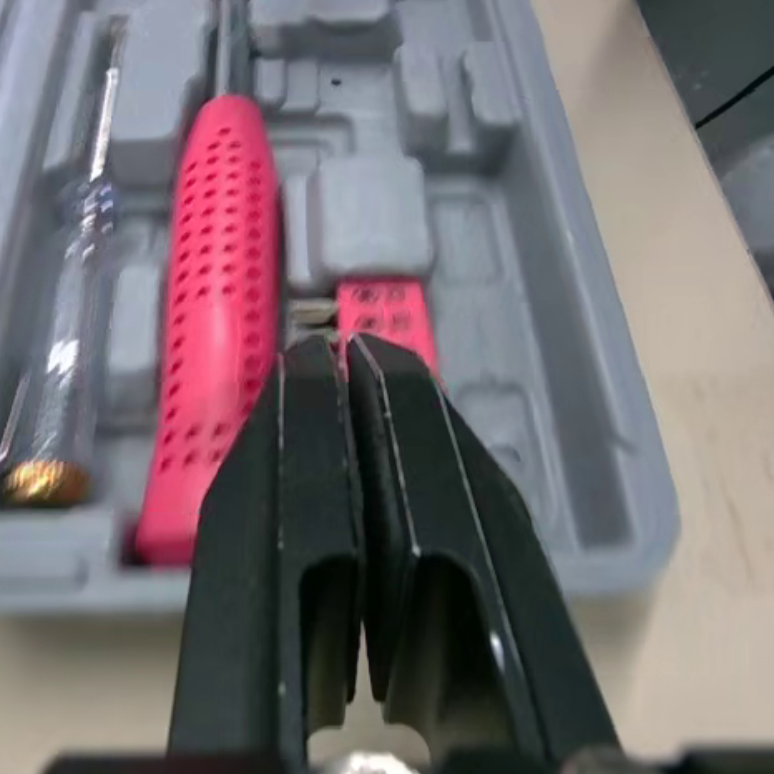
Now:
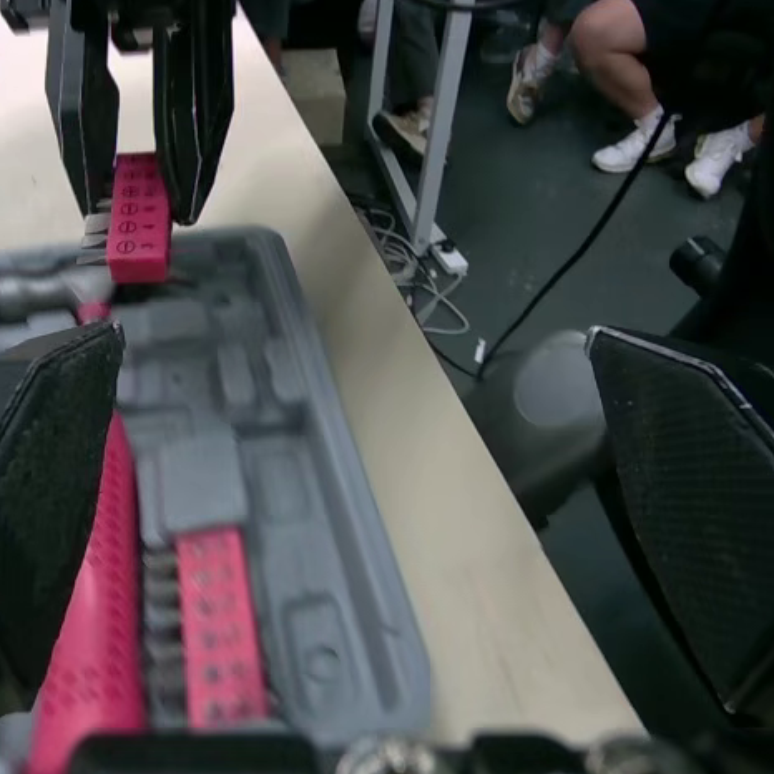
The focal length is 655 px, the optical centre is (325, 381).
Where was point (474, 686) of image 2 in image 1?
[689, 530]
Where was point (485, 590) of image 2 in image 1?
[717, 415]
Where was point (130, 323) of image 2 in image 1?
out of view
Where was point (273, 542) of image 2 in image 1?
[449, 308]
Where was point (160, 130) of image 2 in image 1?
out of view
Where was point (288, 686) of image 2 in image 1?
hidden
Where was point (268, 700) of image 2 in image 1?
hidden
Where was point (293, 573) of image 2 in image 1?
[475, 351]
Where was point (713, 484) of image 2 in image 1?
on the gripper
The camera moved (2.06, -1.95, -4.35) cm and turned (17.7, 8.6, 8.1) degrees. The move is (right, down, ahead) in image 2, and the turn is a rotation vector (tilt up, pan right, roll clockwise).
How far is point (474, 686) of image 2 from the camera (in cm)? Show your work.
Match in image 1: (689, 530)
Lens distortion: small
With the camera's turn undone = (689, 530) rotated by (-17.7, -8.6, -8.1) degrees = (633, 694)
Disparity in x = 633 - 474 = 159 px
Pixels from centre = 633 - 325 = 308 px
Depth = (focal length · move right - pixels from centre · move ahead) / disparity = (655 · 2.06 - 308 · (-4.35)) / 159 = (1349.3 - (-1339.8)) / 159 = 2689.1 / 159 = 16.9 cm
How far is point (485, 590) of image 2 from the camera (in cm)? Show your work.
Match in image 1: (717, 415)
Lens distortion: small
With the camera's turn undone = (717, 415) rotated by (-17.7, -8.6, -8.1) degrees = (624, 567)
Disparity in x = 624 - 485 = 139 px
Pixels from centre = 624 - 325 = 299 px
Depth = (focal length · move right - pixels from centre · move ahead) / disparity = (655 · 2.06 - 299 · (-4.35)) / 139 = (1349.3 - (-1300.65)) / 139 = 2649.95 / 139 = 19.1 cm
